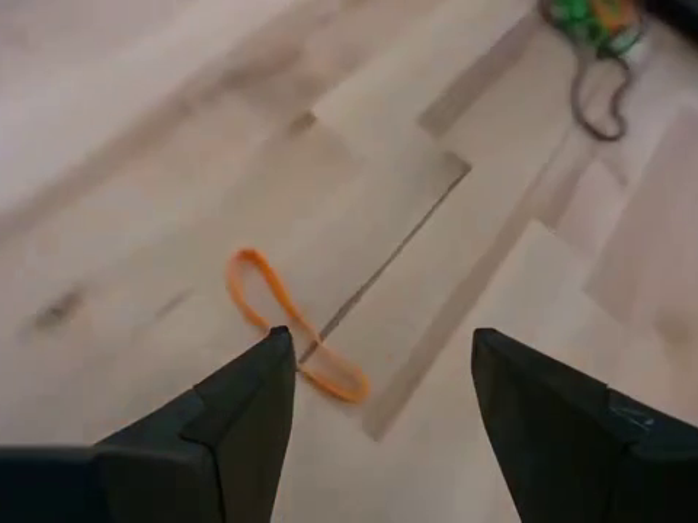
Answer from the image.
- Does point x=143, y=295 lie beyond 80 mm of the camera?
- Yes
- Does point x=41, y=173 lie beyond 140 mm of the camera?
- Yes
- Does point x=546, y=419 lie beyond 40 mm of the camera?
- Yes
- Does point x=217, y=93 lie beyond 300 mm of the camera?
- No
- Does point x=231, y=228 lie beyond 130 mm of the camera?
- Yes
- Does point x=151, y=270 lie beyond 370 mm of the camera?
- No
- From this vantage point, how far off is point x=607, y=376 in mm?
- Approximately 232 mm
